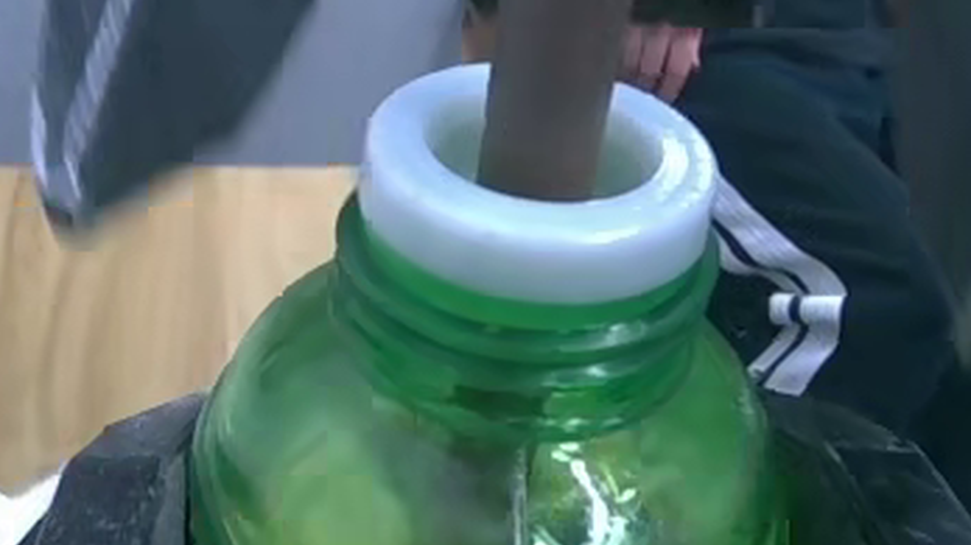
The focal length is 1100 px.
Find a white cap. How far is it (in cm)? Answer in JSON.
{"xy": [617, 244], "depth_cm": 6.1}
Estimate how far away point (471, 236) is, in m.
0.062
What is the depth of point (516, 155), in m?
0.067
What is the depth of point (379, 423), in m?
0.070
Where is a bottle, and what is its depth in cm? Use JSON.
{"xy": [493, 538], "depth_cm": 6.8}
